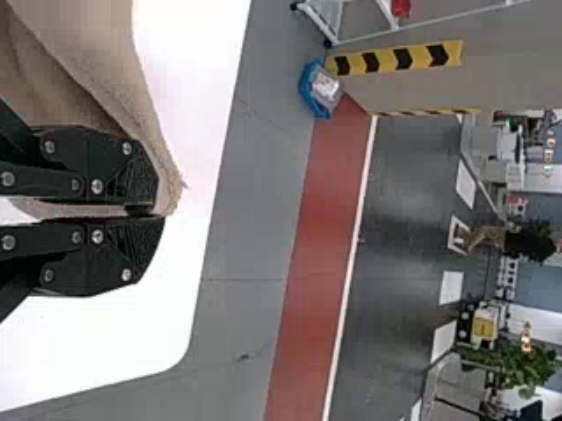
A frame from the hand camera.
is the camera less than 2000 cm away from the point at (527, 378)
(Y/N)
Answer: Y
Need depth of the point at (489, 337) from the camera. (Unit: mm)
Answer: 7374 mm
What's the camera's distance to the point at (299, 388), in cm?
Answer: 255.4 cm
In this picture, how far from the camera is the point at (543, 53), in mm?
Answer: 1774 mm
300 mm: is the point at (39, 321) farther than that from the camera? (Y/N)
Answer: Y
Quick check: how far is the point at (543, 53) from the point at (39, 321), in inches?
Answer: 87.4 in
